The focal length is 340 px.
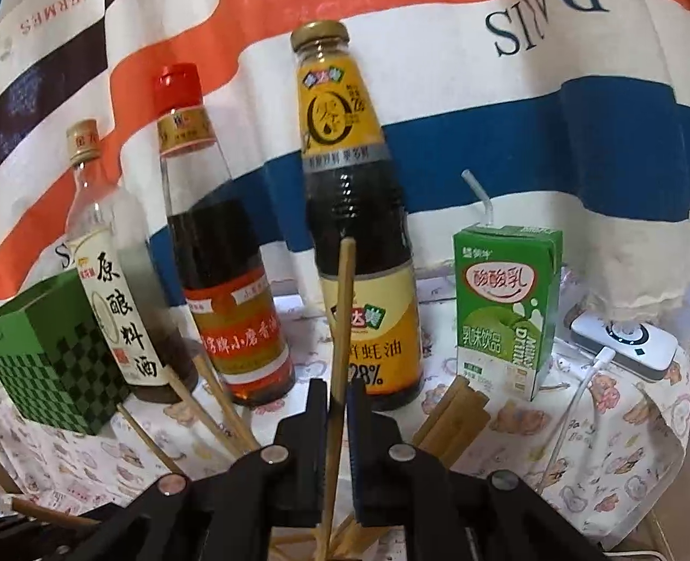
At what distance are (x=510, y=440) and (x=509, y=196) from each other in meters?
0.167

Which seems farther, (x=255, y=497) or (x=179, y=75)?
(x=179, y=75)

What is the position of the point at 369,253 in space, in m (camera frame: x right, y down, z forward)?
(0.013, -0.014, 0.175)

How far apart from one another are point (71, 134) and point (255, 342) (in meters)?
0.228

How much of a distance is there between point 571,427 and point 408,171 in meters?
0.220

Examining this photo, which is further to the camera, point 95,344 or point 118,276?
point 95,344

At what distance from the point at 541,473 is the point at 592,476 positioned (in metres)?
0.048

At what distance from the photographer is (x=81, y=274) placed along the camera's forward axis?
0.700 ft

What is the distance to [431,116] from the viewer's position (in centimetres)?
18.9

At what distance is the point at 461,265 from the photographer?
0.201m

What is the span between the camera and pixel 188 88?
17.6cm

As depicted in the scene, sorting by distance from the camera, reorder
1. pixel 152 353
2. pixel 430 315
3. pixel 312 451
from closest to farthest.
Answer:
pixel 312 451, pixel 152 353, pixel 430 315

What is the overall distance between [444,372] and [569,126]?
0.188m

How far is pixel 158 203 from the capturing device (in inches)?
8.71

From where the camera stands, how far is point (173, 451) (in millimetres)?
232

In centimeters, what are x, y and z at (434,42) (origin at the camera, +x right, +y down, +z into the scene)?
(5.7, -15.2, 16.8)

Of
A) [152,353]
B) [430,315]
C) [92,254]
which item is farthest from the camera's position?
[430,315]

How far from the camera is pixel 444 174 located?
20.6cm

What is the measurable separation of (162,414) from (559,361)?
323 millimetres

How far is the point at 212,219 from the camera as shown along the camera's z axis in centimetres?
20.0

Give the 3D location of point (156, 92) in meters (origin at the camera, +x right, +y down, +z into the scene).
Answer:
(-0.125, -0.129, 0.173)

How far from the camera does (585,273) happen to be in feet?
0.485
